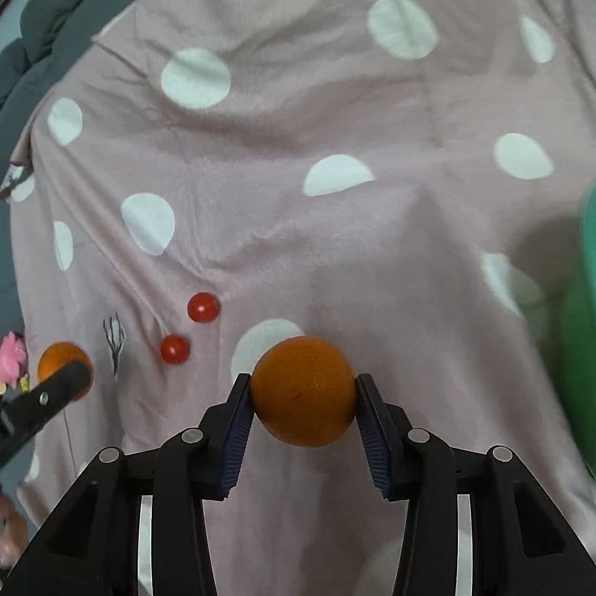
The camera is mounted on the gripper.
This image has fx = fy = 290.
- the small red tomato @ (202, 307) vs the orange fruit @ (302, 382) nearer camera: orange fruit
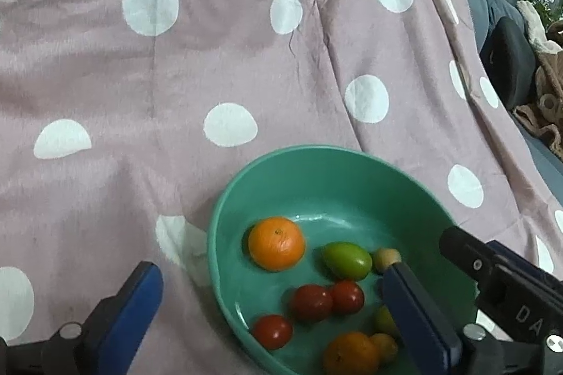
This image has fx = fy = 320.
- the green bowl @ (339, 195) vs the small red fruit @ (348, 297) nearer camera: small red fruit
